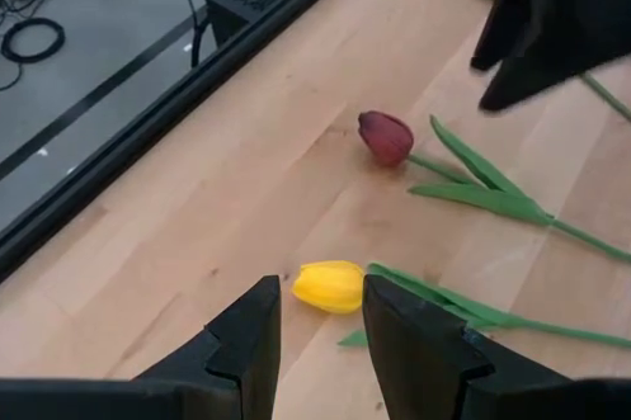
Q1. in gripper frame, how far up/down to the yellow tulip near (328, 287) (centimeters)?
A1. It's 6.8 centimeters down.

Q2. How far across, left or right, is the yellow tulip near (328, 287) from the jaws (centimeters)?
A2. Looks like 1.7 centimeters right.

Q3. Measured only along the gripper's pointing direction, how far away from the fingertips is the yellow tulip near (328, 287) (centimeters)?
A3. 13.6 centimeters from the fingertips.

